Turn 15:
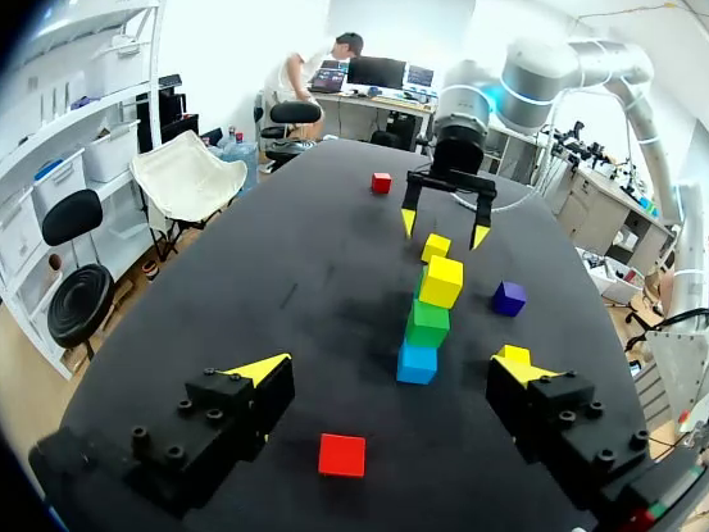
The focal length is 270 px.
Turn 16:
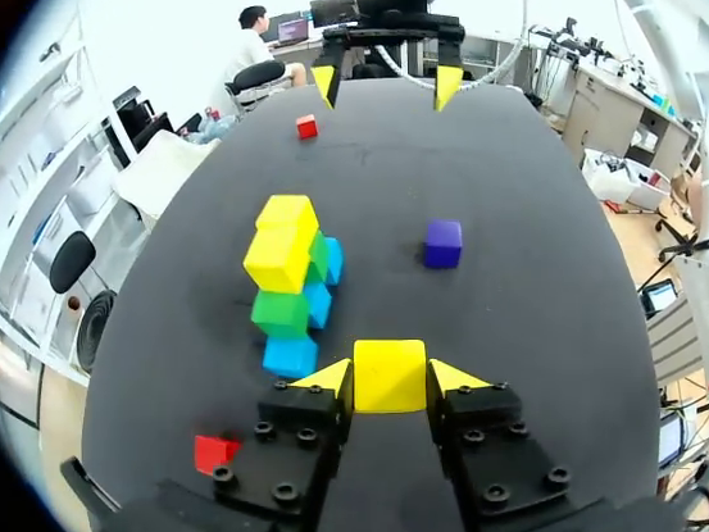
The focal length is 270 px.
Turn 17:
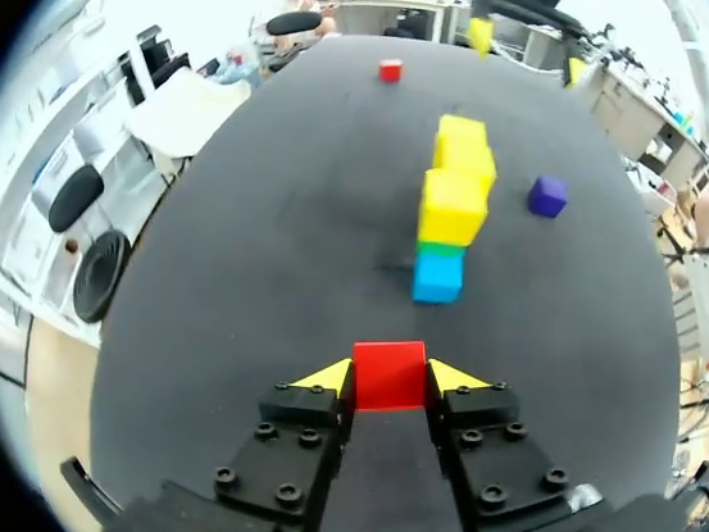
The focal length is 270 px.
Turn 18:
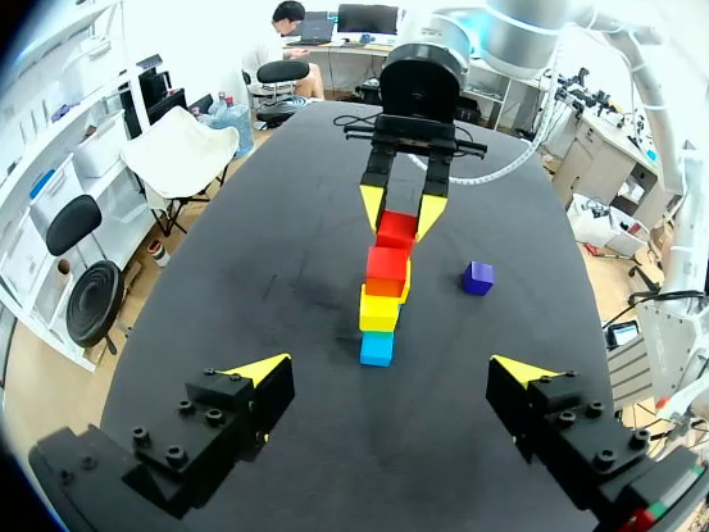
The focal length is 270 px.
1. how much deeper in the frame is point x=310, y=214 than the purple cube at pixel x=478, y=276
Around 0.10m
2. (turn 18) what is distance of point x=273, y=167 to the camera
Around 0.49m
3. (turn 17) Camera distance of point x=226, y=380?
Around 0.18m
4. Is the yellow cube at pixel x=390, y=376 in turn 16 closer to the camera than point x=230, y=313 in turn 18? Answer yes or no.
Yes
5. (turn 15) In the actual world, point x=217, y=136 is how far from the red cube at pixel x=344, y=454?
Around 2.55m
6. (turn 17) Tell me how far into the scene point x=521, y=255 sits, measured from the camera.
Around 0.21m
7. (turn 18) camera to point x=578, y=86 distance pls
Around 1.13m
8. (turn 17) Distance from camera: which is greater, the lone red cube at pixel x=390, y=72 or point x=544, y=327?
The lone red cube at pixel x=390, y=72
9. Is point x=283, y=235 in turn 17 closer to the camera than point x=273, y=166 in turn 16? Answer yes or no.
Yes
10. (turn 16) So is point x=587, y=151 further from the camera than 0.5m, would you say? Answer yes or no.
Yes
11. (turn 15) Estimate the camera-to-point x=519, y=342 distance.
Around 0.27m
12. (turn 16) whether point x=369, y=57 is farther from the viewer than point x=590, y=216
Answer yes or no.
Yes
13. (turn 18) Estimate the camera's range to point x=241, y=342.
Around 0.29m
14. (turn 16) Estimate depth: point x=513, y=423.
Around 0.06m
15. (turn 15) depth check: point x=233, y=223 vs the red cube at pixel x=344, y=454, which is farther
Point x=233, y=223
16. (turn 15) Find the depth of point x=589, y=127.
Around 1.85m
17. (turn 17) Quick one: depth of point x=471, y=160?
Around 0.14m
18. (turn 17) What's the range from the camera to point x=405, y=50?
Around 0.46m
